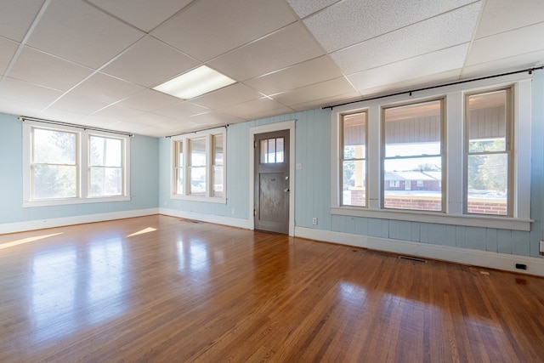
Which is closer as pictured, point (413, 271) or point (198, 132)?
point (413, 271)

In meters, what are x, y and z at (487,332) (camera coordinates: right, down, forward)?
(1.63, 1.14, 1.71)

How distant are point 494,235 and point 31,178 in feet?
27.8

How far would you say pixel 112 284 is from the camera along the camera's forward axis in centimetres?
247

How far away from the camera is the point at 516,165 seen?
9.22 ft

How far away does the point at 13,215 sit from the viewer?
477 centimetres

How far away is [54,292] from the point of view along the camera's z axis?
2287 mm

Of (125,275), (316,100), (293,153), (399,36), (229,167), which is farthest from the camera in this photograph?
(229,167)

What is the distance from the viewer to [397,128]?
144 inches

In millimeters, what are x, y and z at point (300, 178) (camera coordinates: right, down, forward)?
(568, -68, 4531)

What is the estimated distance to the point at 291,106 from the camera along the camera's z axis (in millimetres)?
4211

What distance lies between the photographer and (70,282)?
2.50 metres

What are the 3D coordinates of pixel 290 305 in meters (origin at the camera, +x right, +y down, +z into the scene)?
(0.17, 1.13, 2.07)

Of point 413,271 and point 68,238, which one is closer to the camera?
point 413,271

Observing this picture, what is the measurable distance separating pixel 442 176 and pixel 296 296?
2754 millimetres

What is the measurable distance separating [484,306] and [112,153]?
7992 mm

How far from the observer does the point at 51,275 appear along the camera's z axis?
2.65m

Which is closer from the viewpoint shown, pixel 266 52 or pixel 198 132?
pixel 266 52

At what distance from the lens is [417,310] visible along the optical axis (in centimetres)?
200

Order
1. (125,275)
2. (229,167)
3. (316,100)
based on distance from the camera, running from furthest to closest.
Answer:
1. (229,167)
2. (316,100)
3. (125,275)

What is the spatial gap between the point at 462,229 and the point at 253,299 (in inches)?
118

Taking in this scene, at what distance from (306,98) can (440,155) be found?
2.19 meters

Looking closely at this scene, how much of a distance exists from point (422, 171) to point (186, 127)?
5321mm
